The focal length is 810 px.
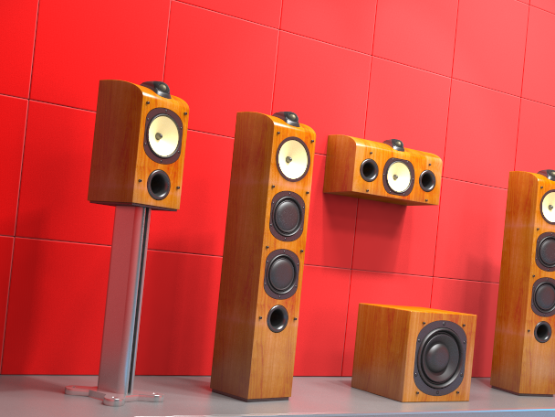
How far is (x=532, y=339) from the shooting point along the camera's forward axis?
11.8 ft

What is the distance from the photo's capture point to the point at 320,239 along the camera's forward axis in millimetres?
3650

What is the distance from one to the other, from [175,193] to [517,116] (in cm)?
228

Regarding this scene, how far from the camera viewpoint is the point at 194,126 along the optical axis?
3350mm

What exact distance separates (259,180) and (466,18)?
1.79 metres

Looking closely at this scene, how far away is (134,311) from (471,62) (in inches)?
91.2

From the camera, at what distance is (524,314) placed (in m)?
3.61

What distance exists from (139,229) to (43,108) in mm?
691

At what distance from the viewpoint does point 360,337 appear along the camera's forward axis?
339 centimetres

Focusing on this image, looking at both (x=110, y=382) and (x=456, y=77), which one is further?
(x=456, y=77)

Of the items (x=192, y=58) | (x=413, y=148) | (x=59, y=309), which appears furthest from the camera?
(x=413, y=148)

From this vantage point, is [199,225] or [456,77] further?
[456,77]

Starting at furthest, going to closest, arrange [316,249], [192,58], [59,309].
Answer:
[316,249]
[192,58]
[59,309]

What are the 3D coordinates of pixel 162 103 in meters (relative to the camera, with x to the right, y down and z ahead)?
(-0.37, -0.34, 2.69)

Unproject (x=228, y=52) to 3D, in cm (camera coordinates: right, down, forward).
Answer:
(-20, -65, 343)

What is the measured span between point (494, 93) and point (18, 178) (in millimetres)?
2435

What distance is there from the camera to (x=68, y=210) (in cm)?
309

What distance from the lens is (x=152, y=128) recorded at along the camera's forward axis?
105 inches

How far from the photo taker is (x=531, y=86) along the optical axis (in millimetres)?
4338

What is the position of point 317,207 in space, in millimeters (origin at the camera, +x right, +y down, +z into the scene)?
(179, -6, 3642)

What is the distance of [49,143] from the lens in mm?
3059

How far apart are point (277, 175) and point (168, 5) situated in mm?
905

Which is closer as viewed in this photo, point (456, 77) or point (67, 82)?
point (67, 82)
